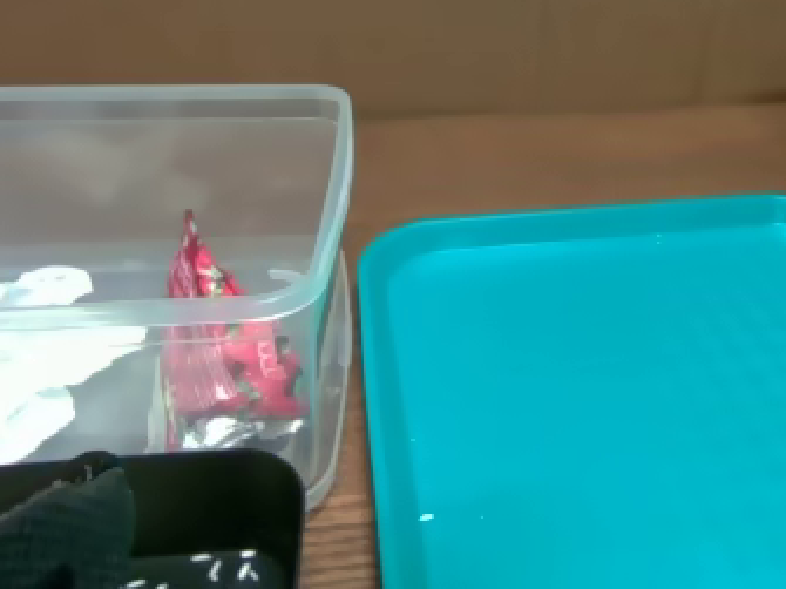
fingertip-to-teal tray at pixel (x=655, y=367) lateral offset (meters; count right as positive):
+0.074
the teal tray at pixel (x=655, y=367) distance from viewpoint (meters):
0.362
